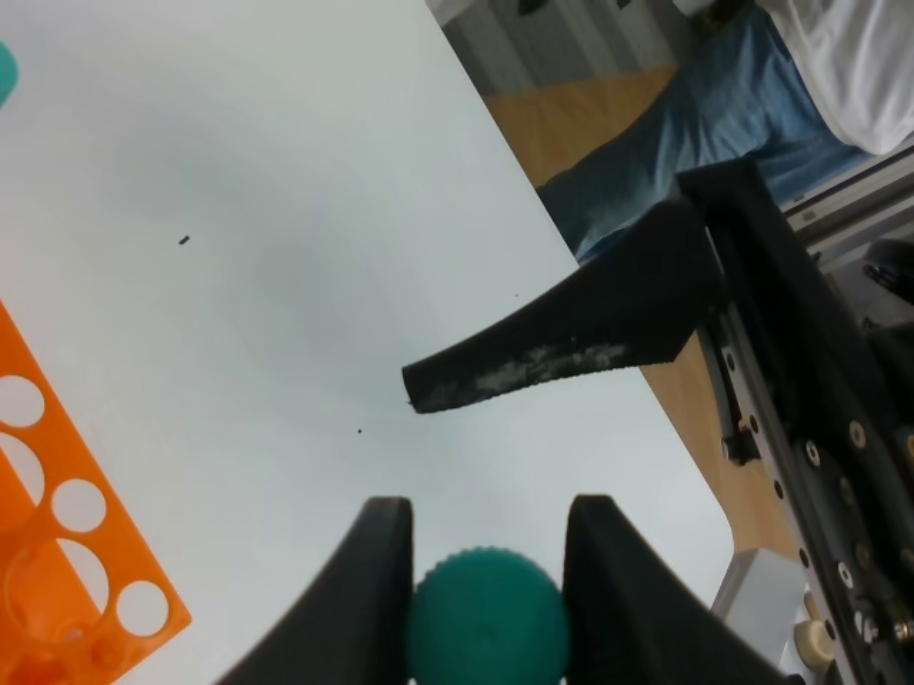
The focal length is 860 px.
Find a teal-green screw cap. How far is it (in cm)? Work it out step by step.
Location: (503, 598)
Edges: (409, 617), (566, 617)
Apparent size = 566 − 409 = 157 px
Real size ≈ 1.8 cm
Distance = focal length × real size ÷ apparent size = 860 × 1.8 ÷ 157 = 9.9 cm
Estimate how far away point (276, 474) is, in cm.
35.0
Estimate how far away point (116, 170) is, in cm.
35.2
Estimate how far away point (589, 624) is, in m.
0.09
